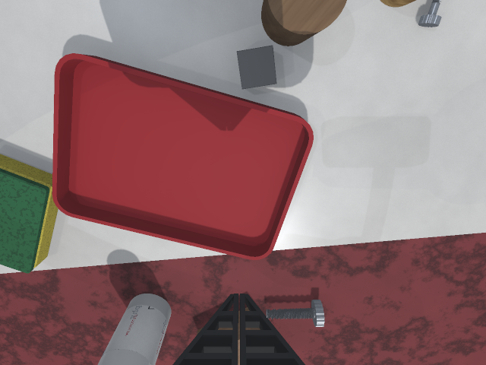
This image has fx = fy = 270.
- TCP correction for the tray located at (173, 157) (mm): 53 left and 41 up
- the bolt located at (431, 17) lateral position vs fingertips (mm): 123 right
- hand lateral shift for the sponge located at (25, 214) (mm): 169 left
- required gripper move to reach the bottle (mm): 87 left, 102 down and 61 forward
